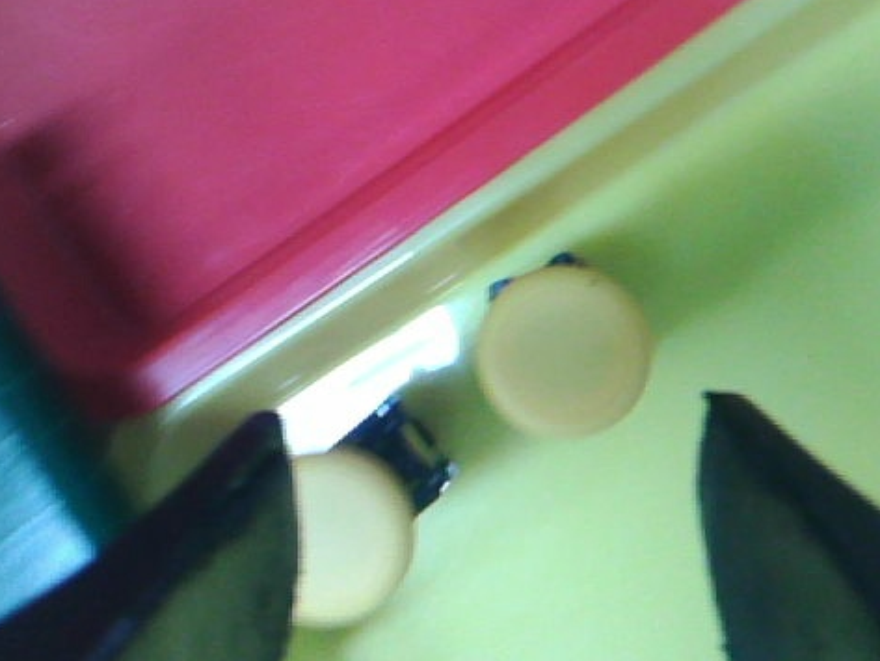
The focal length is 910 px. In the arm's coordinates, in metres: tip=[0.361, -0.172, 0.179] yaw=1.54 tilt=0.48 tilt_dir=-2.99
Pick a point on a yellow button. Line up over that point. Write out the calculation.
Yellow button: at (562, 358)
Where the gripper would land: (545, 413)
Offset right in the image ~ 0.005 m
Offset up in the image ~ 0.012 m
Image right, in the arm's axes = (cos(yaw), sin(yaw)) = (cos(1.54), sin(1.54)) = (0.031, 1.000)
Image up, in the arm's axes = (-sin(yaw), cos(yaw)) = (-1.000, 0.031)
Move = offset right * image right + offset up * image up = 0.005 * (0.031, 1.000) + 0.012 * (-1.000, 0.031) = (-0.012, 0.005) m
New position = tip + move = (0.361, -0.172) + (-0.012, 0.005) = (0.349, -0.167) m
Length of the move = sqrt((-0.012)**2 + 0.005**2) = 0.013 m
Lined up before the move (within 0.02 m)? 0.013 < 0.02, so yes
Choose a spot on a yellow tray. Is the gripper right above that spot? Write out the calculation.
Yellow tray: at (836, 198)
Where the gripper would land: (545, 413)
Offset right in the image ~ 0.083 m
Offset up in the image ~ 0.056 m
Image right, in the arm's axes = (cos(yaw), sin(yaw)) = (cos(1.54), sin(1.54)) = (0.031, 1.000)
Image up, in the arm's axes = (-sin(yaw), cos(yaw)) = (-1.000, 0.031)
Move = offset right * image right + offset up * image up = 0.083 * (0.031, 1.000) + 0.056 * (-1.000, 0.031) = (-0.053, 0.085) m
New position = tip + move = (0.361, -0.172) + (-0.053, 0.085) = (0.308, -0.087) m
Length of the move = sqrt((-0.053)**2 + 0.085**2) = 0.100 m
Lined up (within 0.02 m)? 0.100 >= 0.02, so no
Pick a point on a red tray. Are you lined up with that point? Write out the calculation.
Red tray: at (220, 40)
Where the gripper would land: (545, 413)
Offset right in the image ~ -0.102 m
Offset up in the image ~ 0.111 m
Image right, in the arm's axes = (cos(yaw), sin(yaw)) = (cos(1.54), sin(1.54)) = (0.031, 1.000)
Image up, in the arm's axes = (-sin(yaw), cos(yaw)) = (-1.000, 0.031)
Move = offset right * image right + offset up * image up = -0.102 * (0.031, 1.000) + 0.111 * (-1.000, 0.031) = (-0.114, -0.099) m
New position = tip + move = (0.361, -0.172) + (-0.114, -0.099) = (0.247, -0.271) m
Length of the move = sqrt((-0.114)**2 + (-0.099)**2) = 0.151 m
Lined up (within 0.02 m)? 0.151 >= 0.02, so no
